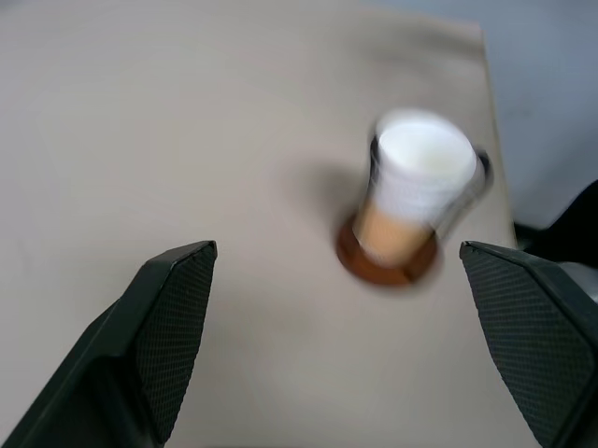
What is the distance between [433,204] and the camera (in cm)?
26.7

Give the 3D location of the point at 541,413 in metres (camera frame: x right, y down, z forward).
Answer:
(0.046, 0.036, 0.069)

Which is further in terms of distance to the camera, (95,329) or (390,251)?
(390,251)

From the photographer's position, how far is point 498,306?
0.280ft

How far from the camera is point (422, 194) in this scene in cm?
26.0

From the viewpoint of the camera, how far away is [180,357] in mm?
75

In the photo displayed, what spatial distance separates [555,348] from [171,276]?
0.238 ft

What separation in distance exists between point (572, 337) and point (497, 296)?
24 millimetres

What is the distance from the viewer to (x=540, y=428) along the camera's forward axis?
0.070m

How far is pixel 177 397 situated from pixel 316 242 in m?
0.291

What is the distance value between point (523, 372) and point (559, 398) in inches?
0.41

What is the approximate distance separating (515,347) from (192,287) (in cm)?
7.2

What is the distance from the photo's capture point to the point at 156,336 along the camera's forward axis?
0.064 meters

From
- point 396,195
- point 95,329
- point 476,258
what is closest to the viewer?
point 95,329

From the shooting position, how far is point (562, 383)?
6.4 centimetres

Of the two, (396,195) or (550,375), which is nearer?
(550,375)

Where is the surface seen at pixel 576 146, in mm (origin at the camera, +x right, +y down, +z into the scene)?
(700, -205, 924)

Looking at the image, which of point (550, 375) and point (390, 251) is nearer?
point (550, 375)

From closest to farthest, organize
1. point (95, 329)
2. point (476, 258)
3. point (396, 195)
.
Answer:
point (95, 329), point (476, 258), point (396, 195)

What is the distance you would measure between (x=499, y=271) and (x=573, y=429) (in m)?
0.033

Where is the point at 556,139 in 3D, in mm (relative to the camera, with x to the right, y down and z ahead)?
(649, -221, 923)

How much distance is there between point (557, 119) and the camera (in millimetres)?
892

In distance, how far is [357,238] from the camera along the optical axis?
0.349 m
